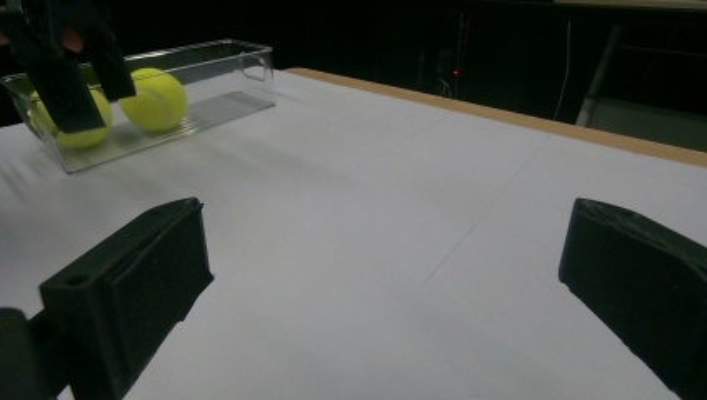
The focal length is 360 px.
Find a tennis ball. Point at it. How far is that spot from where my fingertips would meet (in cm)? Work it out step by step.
Where the fingertips would meet: pixel (381, 221), depth ≈ 11.2 cm
Tennis ball: pixel (155, 109), depth ≈ 36.6 cm
Forward = object depth - fingertip depth = 36.6 - 11.2 = 25.4 cm
Right of the fingertips ≈ -20.9 cm
Down from the fingertips ≈ -9.9 cm
Distance = √(forward² + right² + down²) = √(25.4² + (-20.9)² + (-9.9)²) = 34.4 cm
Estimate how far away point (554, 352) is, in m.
0.18
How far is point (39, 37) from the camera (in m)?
0.18
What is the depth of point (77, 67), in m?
0.20
